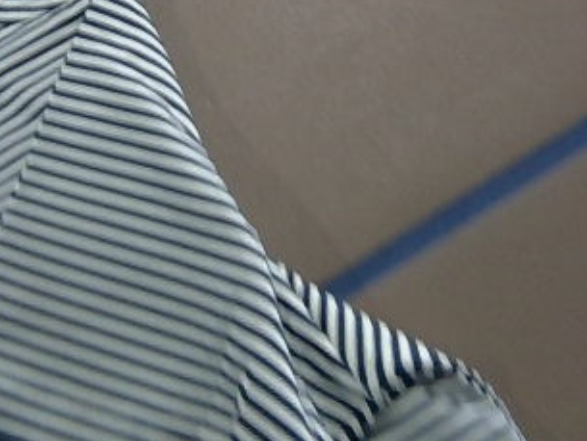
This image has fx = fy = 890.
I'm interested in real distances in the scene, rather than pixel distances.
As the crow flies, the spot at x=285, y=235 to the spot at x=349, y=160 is 37 millimetres.
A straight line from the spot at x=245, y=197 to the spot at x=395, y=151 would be 59 millimetres long.
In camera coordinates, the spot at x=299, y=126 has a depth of 343 millimetres.
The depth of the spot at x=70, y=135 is 353 millimetres.
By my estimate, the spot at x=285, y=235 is 331 millimetres from the camera.
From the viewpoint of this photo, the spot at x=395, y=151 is 333 millimetres away.
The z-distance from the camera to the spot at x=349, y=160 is 335 millimetres.
